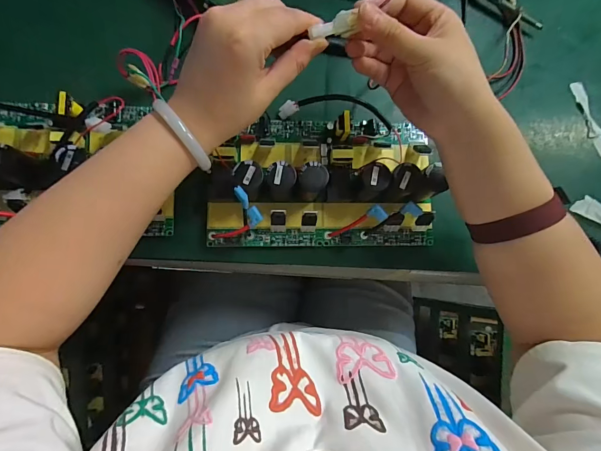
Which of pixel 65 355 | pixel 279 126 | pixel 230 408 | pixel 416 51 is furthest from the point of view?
pixel 65 355

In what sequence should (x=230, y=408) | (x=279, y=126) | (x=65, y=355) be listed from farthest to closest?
(x=65, y=355) > (x=279, y=126) > (x=230, y=408)

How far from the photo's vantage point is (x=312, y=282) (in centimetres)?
55.0

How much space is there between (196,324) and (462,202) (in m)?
0.399

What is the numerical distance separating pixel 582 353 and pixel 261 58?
324 mm

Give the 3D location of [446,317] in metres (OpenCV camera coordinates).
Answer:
(0.375, 0.235, 0.884)

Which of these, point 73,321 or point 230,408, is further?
point 73,321

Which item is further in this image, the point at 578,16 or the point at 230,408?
the point at 578,16

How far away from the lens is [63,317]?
0.240 meters

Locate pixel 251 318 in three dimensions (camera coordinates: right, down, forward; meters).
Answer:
(-0.074, 0.142, 0.524)

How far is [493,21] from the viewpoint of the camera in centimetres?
41.7

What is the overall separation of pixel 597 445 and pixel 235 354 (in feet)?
0.805

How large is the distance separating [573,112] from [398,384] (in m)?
0.384

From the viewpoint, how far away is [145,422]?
21.3cm

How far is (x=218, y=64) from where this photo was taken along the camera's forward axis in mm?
229

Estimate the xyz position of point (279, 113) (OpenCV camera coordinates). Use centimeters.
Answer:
(-2.3, -12.3, 38.0)

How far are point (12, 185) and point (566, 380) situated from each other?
1.616 ft

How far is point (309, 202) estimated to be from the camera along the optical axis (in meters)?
0.369

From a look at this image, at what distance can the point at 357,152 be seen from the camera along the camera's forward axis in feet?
1.262

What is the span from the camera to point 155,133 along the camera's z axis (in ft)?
0.797

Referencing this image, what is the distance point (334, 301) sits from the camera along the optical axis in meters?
0.542

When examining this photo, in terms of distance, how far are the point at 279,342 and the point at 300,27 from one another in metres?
0.238

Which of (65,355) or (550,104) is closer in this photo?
(550,104)
